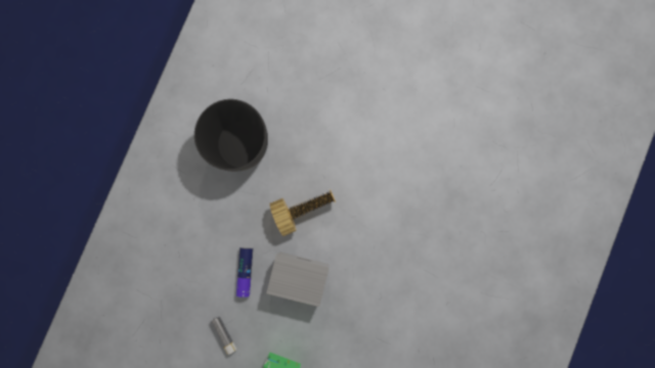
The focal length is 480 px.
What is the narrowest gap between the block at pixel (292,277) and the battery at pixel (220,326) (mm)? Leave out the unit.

77

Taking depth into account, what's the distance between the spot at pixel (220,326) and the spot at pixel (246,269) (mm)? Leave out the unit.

83

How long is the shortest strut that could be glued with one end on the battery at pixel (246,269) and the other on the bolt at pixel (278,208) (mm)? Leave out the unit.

45

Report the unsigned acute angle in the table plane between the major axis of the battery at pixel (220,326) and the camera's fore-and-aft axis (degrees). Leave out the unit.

27

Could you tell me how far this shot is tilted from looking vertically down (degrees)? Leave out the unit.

4

